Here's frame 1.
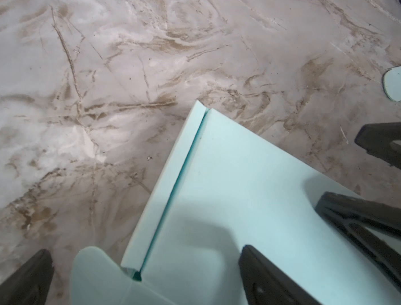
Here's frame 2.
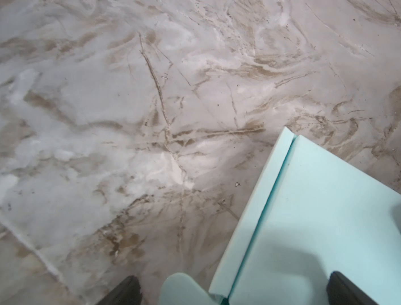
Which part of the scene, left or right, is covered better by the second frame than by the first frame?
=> left
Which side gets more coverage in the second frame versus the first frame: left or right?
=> left
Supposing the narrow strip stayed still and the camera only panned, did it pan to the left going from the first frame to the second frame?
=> yes
